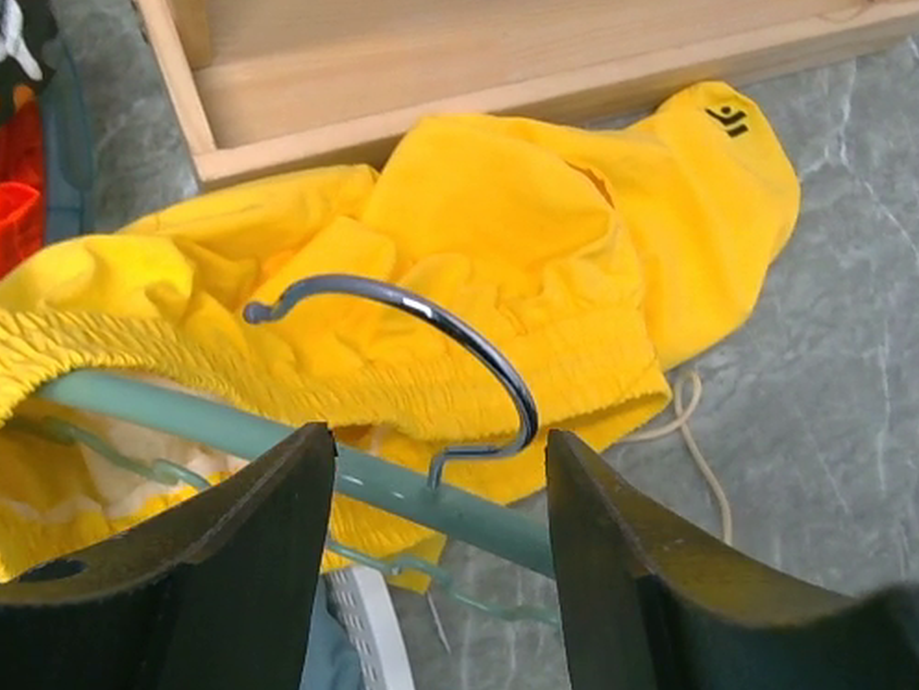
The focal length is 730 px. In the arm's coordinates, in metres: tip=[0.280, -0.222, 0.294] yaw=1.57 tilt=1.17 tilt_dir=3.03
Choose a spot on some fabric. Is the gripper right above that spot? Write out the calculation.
Fabric: at (605, 256)
Going straight down, the gripper lands at: (411, 462)
Offset right in the image ≈ 0.115 m
Offset up in the image ≈ 0.121 m
Image right, in the arm's axes = (cos(yaw), sin(yaw)) = (cos(1.57), sin(1.57)) = (0.001, 1.000)
Image up, in the arm's axes = (-sin(yaw), cos(yaw)) = (-1.000, 0.001)
Move = offset right * image right + offset up * image up = 0.115 * (0.001, 1.000) + 0.121 * (-1.000, 0.001) = (-0.121, 0.115) m
Target = tip + move = (0.280, -0.222) + (-0.121, 0.115) = (0.159, -0.107) m
Distance to move = sqrt((-0.121)^2 + 0.115^2) = 0.167 m
Lined up (within 0.02 m)? 0.167 >= 0.02, so no
